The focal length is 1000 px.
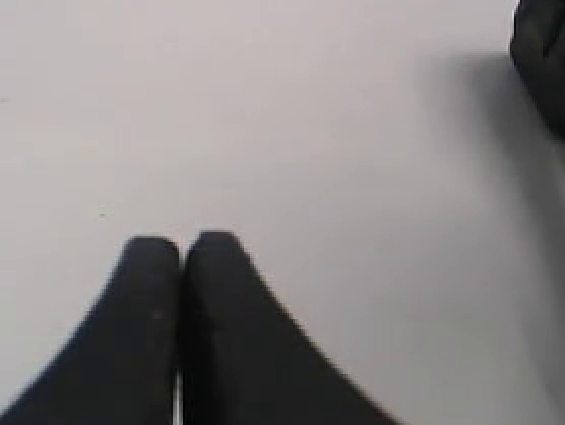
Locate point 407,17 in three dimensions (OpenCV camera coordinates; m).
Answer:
(0.066, -0.103, 0.529)

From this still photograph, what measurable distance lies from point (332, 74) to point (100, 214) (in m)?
0.149

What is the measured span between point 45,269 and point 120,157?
0.230ft

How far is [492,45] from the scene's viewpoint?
0.517 meters

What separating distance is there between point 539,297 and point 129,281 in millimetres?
302

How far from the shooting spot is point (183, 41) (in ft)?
1.604

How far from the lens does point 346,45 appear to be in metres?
0.502

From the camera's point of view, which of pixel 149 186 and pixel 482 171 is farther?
pixel 482 171

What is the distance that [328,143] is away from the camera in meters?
0.440

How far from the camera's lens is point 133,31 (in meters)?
0.490

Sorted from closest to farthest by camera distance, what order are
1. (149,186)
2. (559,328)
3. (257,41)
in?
(559,328) → (149,186) → (257,41)

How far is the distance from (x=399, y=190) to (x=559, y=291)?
72mm

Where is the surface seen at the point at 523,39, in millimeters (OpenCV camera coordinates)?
(113, -82, 481)

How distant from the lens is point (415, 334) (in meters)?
0.363

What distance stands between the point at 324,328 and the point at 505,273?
78mm

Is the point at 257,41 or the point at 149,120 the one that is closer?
the point at 149,120

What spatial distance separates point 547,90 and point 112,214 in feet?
0.662

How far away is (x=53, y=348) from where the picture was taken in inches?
13.27

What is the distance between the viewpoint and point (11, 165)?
15.88 inches

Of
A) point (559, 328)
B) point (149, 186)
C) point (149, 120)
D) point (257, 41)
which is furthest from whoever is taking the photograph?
point (257, 41)

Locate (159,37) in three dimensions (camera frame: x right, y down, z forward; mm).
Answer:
(-61, -86, 488)

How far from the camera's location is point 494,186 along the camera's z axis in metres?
0.430

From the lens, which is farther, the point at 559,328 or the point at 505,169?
the point at 505,169
